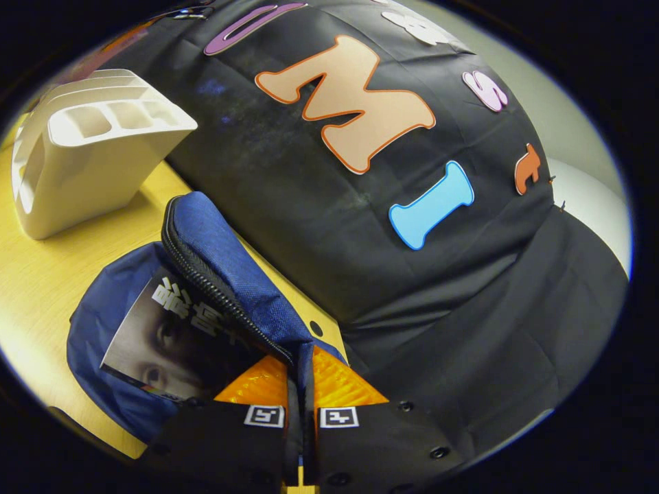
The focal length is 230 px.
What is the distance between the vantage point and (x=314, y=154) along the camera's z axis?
1.575ft

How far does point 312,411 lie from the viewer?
68 millimetres

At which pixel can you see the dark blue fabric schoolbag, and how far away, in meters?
(193, 274), 0.093 meters

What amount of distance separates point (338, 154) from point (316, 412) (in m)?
0.531

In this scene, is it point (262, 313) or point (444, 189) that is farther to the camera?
point (444, 189)

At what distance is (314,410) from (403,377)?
803 millimetres

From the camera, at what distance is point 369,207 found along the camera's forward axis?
551mm

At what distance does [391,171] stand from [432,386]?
815 mm

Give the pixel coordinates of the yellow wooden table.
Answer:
[36, 274]

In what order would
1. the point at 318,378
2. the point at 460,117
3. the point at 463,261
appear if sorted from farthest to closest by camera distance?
the point at 463,261 → the point at 460,117 → the point at 318,378

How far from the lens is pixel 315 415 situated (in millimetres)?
63

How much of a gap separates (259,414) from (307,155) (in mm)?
531

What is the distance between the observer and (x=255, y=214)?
539 mm

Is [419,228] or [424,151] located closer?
[424,151]

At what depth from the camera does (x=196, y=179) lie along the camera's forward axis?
0.486 m

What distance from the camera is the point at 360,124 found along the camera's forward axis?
0.449 m

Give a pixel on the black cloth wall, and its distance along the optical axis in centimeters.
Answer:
[482, 274], 72.3 centimeters

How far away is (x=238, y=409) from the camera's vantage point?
0.057 metres

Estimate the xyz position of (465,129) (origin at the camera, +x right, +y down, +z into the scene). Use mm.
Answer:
(412, -390, 467)

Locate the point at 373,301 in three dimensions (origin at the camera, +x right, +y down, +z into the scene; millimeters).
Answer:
(145, 200, 690)
